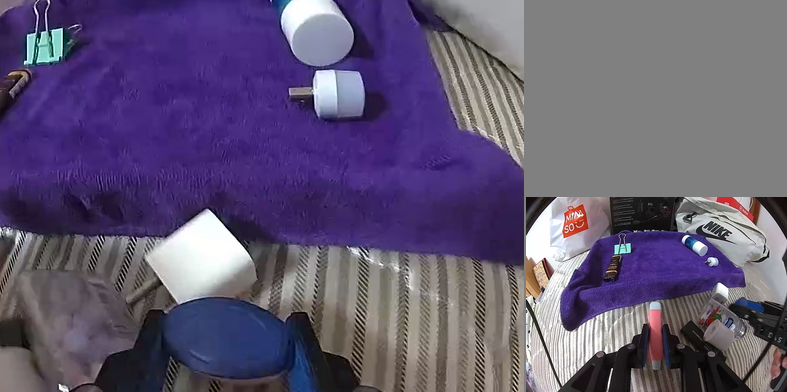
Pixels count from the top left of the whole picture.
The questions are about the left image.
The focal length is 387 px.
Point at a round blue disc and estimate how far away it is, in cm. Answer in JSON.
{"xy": [225, 336], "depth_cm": 10.3}
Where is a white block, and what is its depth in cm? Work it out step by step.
Location: (199, 263)
Edges: (169, 293), (240, 242)
Size in the image = √((240 − 169)² + (293 − 242)²) = 87 px
Actual size ≈ 2.8 cm
Depth = focal length × actual size ÷ size in the image = 387 × 2.8 ÷ 87 = 12.5 cm
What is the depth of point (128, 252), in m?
0.16
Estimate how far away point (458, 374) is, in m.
0.11
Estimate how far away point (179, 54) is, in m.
0.23
